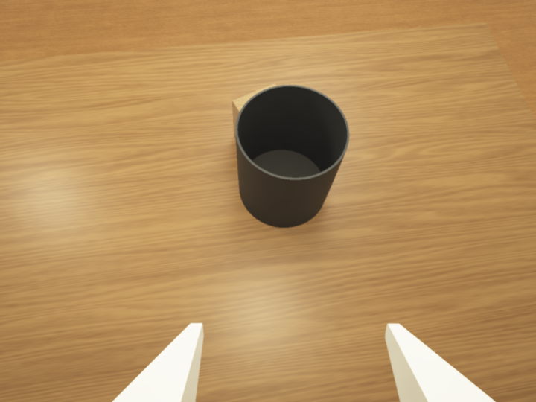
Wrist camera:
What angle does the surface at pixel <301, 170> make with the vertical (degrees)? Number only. 90
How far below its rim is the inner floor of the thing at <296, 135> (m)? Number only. 0.12
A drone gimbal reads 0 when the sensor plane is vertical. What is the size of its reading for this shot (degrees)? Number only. 64
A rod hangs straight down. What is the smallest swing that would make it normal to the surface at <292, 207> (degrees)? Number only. 89
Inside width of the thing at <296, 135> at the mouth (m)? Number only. 0.11
